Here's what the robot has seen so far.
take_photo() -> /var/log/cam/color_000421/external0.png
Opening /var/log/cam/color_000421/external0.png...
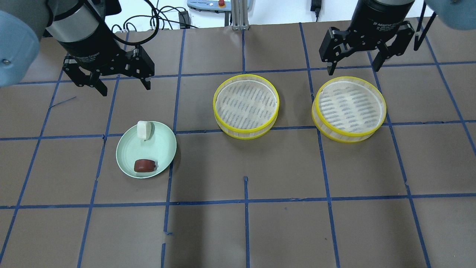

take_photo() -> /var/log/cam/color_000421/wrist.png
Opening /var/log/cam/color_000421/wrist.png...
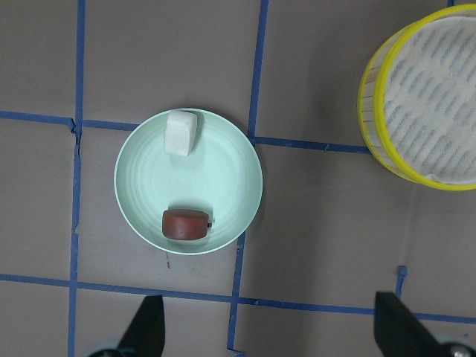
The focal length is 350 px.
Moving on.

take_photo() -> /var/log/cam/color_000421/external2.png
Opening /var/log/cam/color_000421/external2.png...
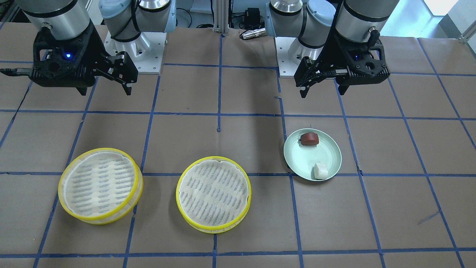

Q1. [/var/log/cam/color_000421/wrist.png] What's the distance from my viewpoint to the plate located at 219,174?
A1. About 19.3 inches

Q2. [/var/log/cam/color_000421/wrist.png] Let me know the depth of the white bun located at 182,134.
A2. About 17.5 inches

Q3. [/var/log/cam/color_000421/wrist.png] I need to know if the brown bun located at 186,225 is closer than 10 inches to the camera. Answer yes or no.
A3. No

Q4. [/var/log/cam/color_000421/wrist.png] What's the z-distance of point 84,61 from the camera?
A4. About 18.2 inches

